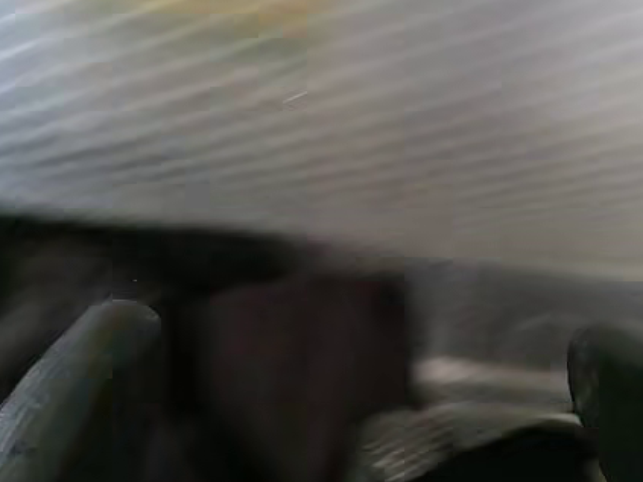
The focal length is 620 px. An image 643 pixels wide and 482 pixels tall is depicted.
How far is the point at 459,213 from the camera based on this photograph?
0.187 m

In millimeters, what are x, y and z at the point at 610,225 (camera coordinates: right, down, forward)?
(87, -5, 188)

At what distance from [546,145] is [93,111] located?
11.8cm

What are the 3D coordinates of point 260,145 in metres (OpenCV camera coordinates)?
(-0.016, -0.026, 0.168)

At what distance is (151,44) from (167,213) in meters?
0.058

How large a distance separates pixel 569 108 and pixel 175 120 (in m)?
0.099

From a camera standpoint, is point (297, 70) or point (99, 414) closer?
point (99, 414)

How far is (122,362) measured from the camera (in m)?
0.078

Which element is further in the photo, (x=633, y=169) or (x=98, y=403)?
(x=633, y=169)

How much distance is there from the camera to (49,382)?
0.228 feet

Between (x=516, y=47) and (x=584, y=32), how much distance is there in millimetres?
15

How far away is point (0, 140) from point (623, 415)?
0.535ft

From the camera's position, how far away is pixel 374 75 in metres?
0.149

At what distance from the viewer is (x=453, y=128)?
0.527 ft

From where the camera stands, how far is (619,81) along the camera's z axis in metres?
0.148

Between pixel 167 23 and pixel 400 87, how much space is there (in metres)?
0.055

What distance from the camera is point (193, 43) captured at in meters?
0.143

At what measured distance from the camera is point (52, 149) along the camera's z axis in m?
0.171

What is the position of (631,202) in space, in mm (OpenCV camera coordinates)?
(89, -11, 180)

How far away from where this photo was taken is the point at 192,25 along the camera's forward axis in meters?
0.140
